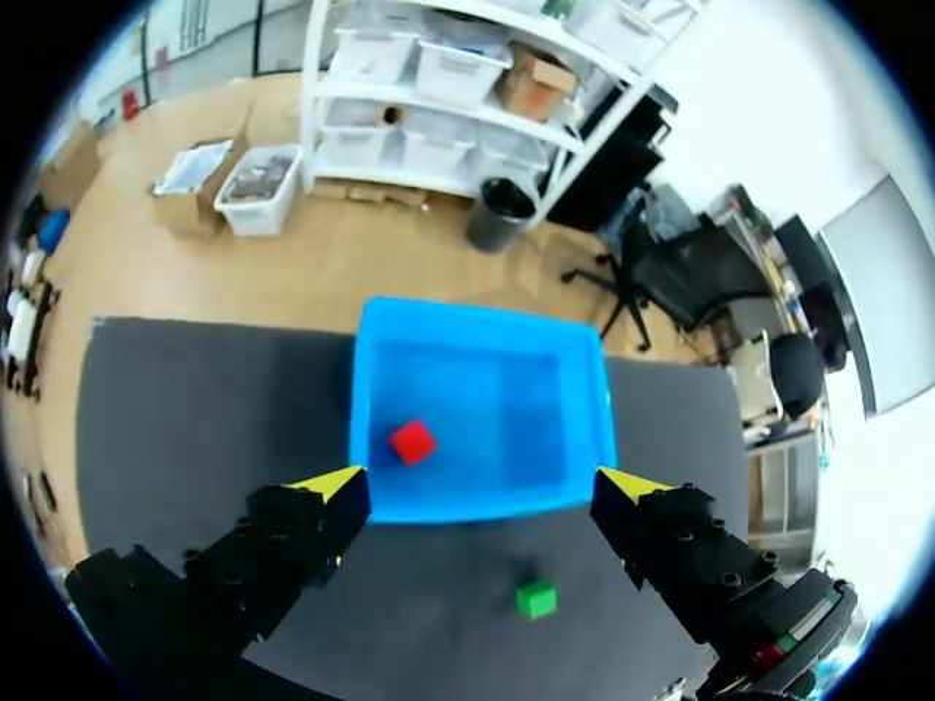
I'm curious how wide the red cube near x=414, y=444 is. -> 1.2 in
